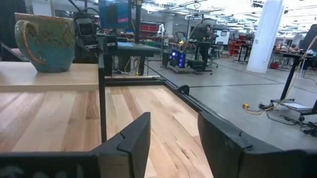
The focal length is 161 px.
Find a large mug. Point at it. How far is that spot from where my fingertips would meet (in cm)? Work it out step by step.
Where the fingertips would meet: at (174, 116), depth ≈ 10.9 cm
Large mug: at (47, 41), depth ≈ 29.7 cm
Ahead = object depth - fingertip depth = 29.7 - 10.9 = 18.8 cm
Right of the fingertips ≈ -21.9 cm
Down from the fingertips ≈ -10.8 cm
Distance = √(ahead² + right² + down²) = √(18.8² + (-21.9)² + (-10.8)²) = 30.8 cm
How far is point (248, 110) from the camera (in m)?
2.376
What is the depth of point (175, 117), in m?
0.489
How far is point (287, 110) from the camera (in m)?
2.469
